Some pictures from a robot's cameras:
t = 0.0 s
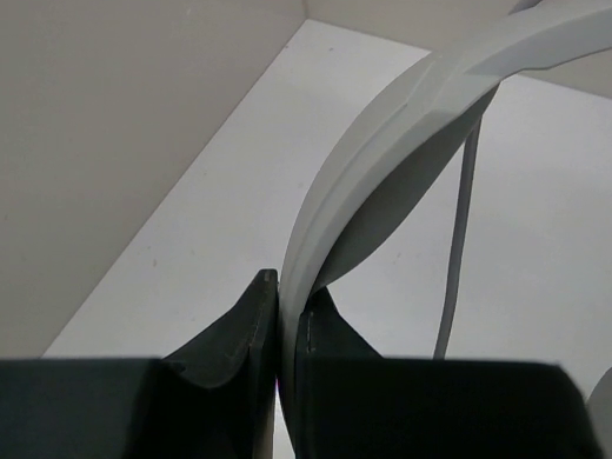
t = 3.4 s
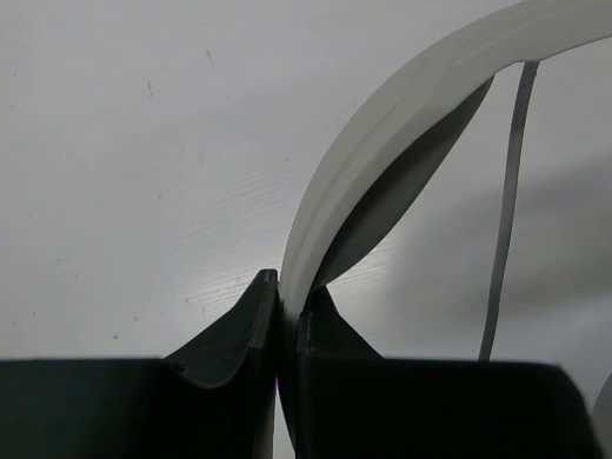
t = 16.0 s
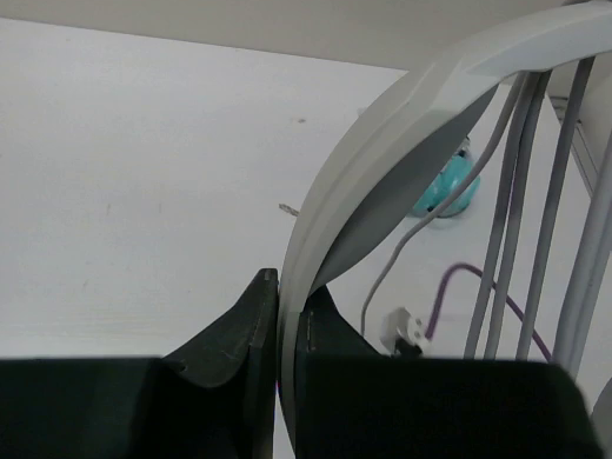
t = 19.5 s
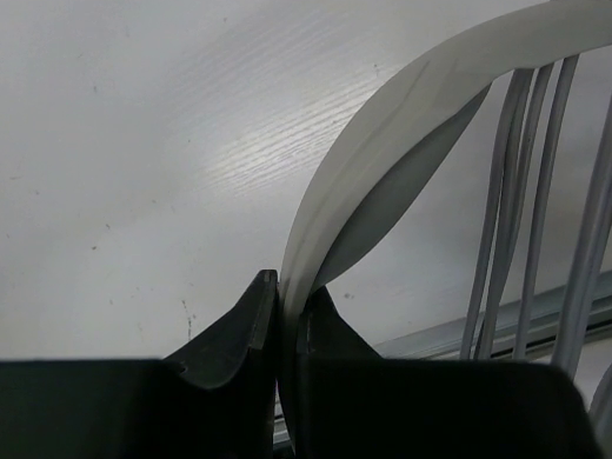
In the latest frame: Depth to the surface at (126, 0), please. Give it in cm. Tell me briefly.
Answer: Somewhere near 33.4 cm.
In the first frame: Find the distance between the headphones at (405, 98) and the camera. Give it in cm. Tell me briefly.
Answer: About 9.9 cm.
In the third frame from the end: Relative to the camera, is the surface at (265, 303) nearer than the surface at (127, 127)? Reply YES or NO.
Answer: YES
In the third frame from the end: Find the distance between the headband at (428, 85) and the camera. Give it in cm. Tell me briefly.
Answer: Estimated at 9.4 cm.
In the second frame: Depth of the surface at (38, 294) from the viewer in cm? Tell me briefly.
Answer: That's 43.2 cm.
